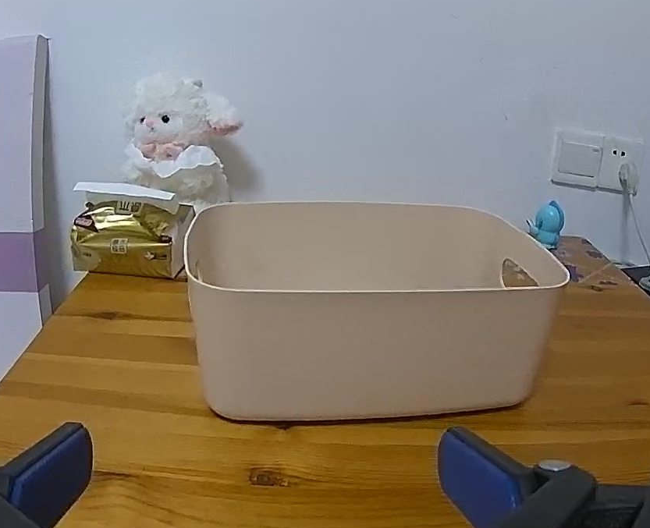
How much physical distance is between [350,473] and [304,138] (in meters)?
0.569

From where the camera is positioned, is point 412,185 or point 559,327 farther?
point 412,185

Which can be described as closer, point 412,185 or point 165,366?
point 165,366

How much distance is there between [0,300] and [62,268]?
11.2 centimetres

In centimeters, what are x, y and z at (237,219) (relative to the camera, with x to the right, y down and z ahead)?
(-8.3, -4.3, 55.4)

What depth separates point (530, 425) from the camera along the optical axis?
445 mm

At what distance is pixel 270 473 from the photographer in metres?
0.382

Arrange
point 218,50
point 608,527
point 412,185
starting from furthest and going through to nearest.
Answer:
point 412,185 → point 218,50 → point 608,527

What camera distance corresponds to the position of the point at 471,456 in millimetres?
124

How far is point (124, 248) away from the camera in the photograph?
0.653 meters

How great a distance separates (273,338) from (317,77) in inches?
20.98

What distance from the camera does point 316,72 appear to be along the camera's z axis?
2.665ft

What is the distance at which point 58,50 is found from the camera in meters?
0.773

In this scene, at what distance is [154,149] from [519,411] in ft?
1.782

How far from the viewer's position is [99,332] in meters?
0.541

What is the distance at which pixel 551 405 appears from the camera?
474 mm

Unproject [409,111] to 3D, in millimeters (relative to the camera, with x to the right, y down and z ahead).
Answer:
(127, -225, 839)

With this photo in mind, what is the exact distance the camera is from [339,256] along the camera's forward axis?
0.586 meters

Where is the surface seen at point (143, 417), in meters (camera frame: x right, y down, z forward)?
(-0.139, 0.119, 0.426)

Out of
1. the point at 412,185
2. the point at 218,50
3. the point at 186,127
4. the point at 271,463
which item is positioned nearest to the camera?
the point at 271,463

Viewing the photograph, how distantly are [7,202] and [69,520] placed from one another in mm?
594

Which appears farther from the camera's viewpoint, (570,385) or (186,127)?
(186,127)

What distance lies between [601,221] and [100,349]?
805mm
